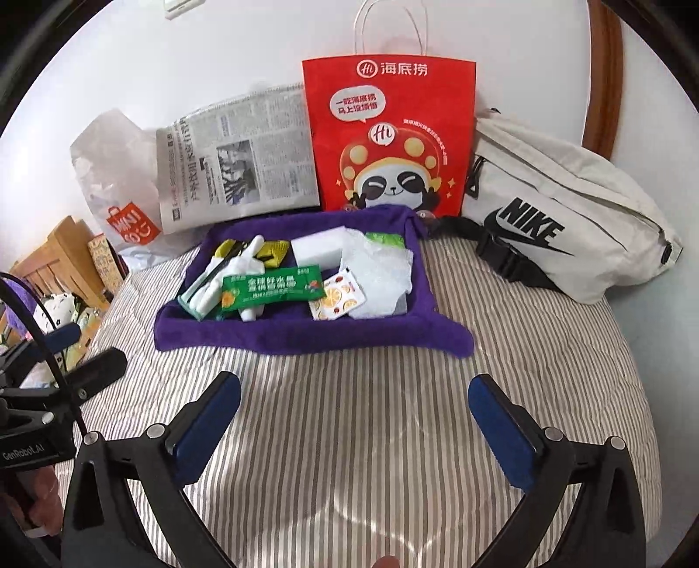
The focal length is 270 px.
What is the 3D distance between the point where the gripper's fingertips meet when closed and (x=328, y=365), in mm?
151

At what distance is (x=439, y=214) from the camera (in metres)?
0.401

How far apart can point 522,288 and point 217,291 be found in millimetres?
396

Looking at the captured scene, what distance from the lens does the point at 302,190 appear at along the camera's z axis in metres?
0.384

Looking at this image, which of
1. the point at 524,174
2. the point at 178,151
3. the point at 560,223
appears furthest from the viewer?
the point at 178,151

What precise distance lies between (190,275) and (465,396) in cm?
38.6

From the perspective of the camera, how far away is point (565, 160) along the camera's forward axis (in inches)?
9.64

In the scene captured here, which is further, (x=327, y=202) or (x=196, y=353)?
(x=327, y=202)

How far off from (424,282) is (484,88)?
36.1 cm

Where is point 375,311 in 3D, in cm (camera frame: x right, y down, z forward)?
(2.2, 1.5, 27.9)

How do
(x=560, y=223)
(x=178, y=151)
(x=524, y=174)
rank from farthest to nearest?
(x=178, y=151), (x=524, y=174), (x=560, y=223)

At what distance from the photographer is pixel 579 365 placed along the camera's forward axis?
233 millimetres

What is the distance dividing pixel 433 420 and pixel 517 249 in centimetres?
24.8

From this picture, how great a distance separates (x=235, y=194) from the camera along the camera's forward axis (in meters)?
0.379

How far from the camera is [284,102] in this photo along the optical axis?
289 millimetres

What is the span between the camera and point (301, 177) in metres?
0.370

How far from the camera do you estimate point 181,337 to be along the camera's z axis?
0.942ft

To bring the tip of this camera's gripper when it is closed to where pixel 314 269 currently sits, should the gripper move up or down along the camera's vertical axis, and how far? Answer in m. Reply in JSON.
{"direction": "up", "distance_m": 0.071}

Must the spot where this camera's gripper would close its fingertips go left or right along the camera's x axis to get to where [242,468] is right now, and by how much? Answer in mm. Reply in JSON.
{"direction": "left", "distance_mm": 109}

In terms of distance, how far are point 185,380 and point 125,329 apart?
19.6 cm

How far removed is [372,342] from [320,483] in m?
0.152

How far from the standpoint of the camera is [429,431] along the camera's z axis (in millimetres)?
219

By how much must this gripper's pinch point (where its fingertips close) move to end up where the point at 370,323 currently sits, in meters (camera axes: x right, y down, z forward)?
(0.015, -0.011, 0.135)

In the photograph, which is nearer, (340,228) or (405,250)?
(405,250)

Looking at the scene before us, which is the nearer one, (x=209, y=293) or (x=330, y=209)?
(x=209, y=293)

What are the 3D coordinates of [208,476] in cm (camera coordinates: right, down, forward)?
(-14.5, 17.8, 19.3)

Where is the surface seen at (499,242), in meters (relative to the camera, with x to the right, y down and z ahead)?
(0.200, -0.076, 0.329)
